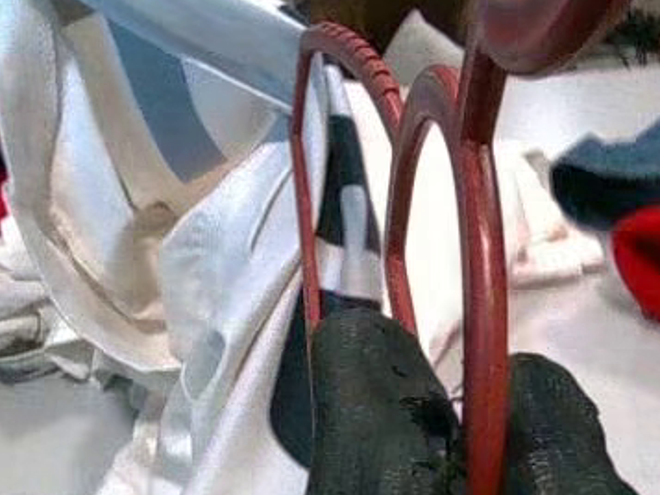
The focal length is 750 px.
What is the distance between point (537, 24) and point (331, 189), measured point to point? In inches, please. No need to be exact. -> 7
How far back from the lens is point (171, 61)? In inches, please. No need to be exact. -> 12
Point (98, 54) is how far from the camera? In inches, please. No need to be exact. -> 12
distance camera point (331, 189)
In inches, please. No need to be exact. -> 10
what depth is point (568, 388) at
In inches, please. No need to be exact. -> 3
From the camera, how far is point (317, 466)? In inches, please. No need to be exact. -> 3
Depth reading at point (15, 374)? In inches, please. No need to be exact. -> 16
